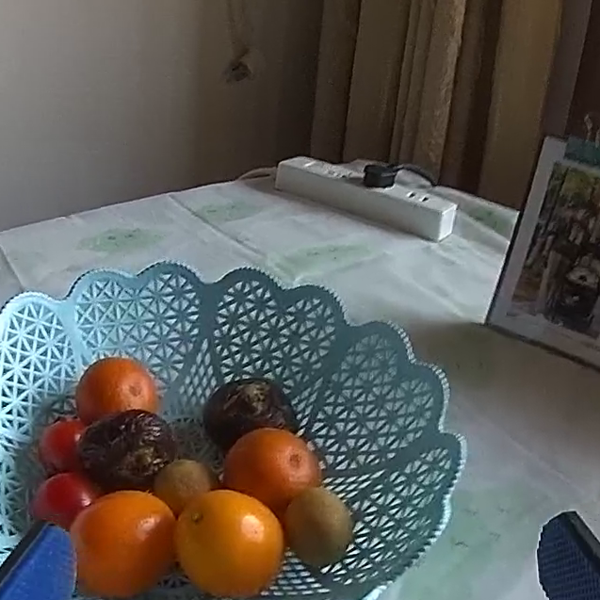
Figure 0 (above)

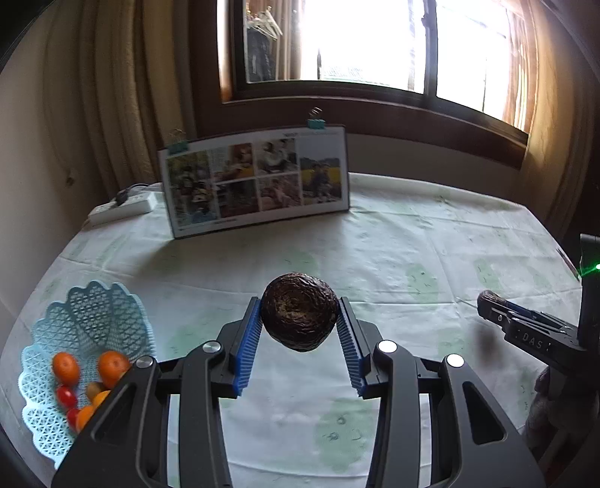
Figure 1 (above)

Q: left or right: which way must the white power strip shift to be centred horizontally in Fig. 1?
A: Right.
